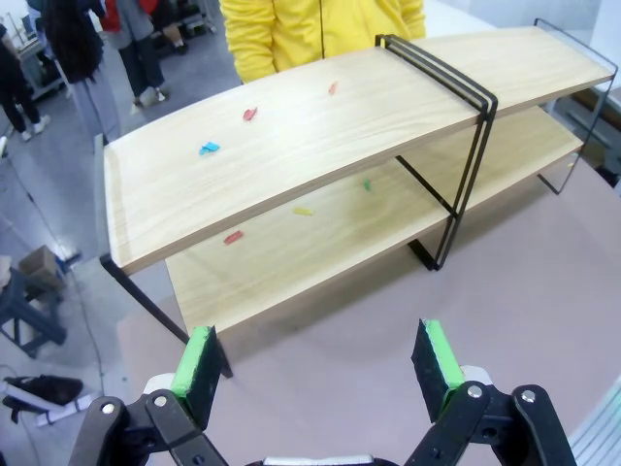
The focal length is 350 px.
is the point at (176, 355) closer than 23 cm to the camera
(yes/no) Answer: no
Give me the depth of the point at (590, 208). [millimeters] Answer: I'd say 657 mm.
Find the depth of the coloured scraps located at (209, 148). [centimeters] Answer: Maybe 33.3 cm.
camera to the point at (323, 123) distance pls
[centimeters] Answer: I'd estimate 34.3 cm.
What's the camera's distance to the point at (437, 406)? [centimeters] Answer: 10.2 cm.
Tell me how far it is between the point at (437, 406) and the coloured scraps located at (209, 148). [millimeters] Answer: The distance is about 308 mm.
